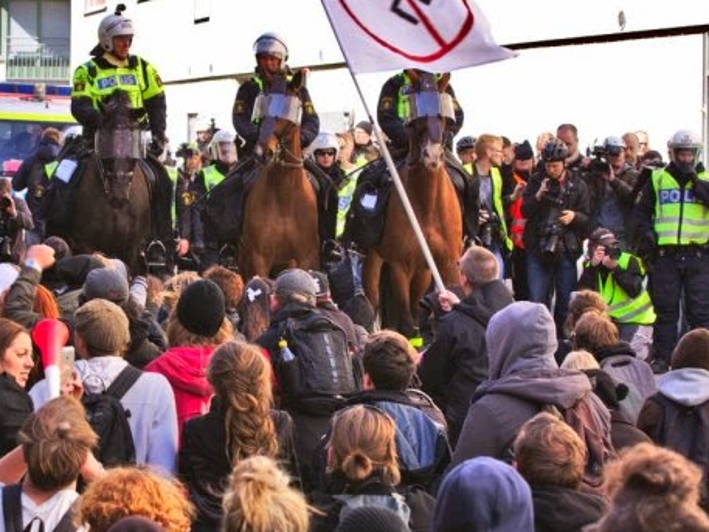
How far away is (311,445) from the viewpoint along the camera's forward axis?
26.1 ft

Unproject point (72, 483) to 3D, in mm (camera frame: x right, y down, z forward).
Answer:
(-840, 647, 6056)

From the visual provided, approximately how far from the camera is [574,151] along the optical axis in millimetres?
20513

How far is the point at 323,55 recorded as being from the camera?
34.6m

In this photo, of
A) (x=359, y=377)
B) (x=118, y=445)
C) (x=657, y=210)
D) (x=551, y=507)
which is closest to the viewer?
(x=551, y=507)

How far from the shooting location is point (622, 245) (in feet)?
63.8

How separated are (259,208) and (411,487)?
9305 mm

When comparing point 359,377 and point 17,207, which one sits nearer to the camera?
point 359,377

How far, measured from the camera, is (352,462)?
630 centimetres

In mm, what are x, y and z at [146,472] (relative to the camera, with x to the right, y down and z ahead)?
(-570, 566, 5586)

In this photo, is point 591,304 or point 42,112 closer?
point 591,304

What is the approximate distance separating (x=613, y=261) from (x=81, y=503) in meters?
12.2

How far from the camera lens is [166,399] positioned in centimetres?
758

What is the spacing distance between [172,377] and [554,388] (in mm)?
1666

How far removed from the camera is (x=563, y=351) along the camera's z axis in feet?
43.5

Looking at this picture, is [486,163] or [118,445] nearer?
[118,445]

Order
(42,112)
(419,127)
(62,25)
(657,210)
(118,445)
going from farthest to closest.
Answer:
(62,25)
(42,112)
(657,210)
(419,127)
(118,445)

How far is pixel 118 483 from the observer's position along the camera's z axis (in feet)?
17.9

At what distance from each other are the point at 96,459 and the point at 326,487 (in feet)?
3.15

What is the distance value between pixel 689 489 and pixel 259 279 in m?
7.60

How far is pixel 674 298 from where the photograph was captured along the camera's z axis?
1867cm

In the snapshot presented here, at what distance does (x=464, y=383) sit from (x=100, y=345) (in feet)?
9.09

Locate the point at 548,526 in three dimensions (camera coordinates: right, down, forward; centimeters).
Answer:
(56, 75, 590)
